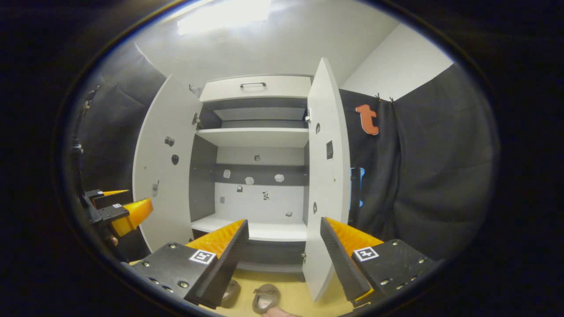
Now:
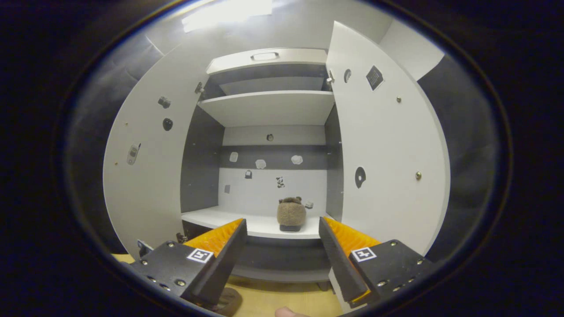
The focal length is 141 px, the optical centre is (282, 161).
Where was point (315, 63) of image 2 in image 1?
[298, 97]
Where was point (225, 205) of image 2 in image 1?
[221, 213]
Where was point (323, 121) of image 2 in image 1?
[302, 145]
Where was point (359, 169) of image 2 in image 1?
[315, 203]
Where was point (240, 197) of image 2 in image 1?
[233, 207]
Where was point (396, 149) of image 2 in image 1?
[328, 204]
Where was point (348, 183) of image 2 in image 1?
[310, 207]
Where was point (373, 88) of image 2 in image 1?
[328, 158]
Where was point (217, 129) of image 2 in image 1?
[212, 149]
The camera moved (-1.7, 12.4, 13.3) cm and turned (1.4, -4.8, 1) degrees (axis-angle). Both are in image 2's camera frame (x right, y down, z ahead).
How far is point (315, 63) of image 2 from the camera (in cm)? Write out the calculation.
Match in image 1: (298, 97)
Lens distortion: too large to triangulate
Estimated depth ≈ 39.8 cm
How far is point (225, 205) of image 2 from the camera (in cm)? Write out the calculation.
Match in image 1: (221, 213)
Lens distortion: too large to triangulate
Estimated depth ≈ 58.3 cm
